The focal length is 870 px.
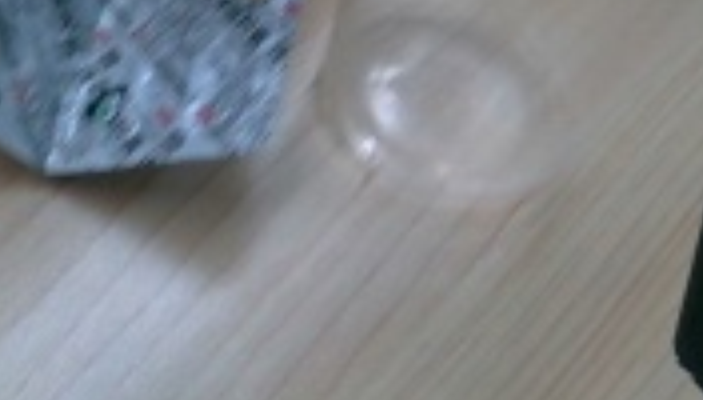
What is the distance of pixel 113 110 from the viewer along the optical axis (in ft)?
0.494

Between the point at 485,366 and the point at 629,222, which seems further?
the point at 629,222

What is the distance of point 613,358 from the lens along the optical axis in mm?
161

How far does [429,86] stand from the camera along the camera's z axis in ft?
0.510

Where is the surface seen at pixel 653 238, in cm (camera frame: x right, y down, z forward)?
(5.5, 0.7, 17.4)

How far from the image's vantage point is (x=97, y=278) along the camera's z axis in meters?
0.146

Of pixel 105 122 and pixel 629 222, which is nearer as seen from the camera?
pixel 105 122

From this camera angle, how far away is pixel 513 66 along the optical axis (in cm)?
14.6

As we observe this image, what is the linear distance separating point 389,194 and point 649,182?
5.2 cm

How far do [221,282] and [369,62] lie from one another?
0.157 feet

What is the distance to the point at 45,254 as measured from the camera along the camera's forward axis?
0.145 metres

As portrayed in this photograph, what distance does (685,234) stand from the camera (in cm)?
17.7

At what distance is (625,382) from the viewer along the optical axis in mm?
159

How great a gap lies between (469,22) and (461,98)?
0.060 ft

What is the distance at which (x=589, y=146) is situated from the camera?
0.597ft

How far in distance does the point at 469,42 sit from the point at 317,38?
4.6 cm

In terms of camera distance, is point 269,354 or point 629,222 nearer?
point 269,354

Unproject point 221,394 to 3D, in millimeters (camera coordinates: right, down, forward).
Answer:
(-22, 32, 141)

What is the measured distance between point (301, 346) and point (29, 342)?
4.6 centimetres

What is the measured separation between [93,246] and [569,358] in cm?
8.5

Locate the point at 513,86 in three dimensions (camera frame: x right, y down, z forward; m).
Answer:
(0.026, -0.019, 0.149)
